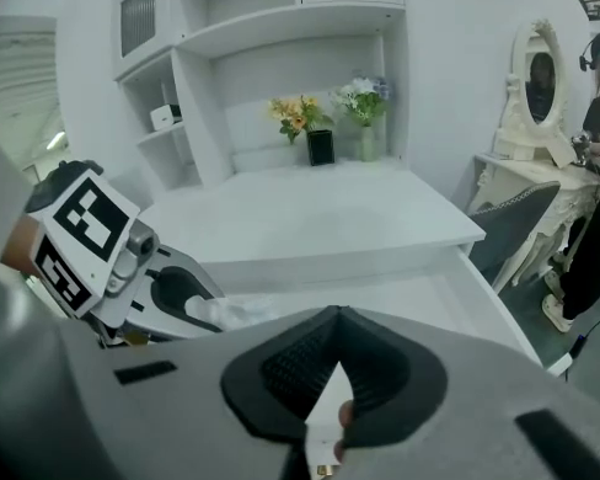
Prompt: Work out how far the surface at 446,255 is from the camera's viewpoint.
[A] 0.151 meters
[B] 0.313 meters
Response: [B]

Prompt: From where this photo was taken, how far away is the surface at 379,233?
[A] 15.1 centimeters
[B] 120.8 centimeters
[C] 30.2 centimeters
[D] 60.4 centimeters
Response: [C]

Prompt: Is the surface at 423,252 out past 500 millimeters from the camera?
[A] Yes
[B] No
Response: [B]

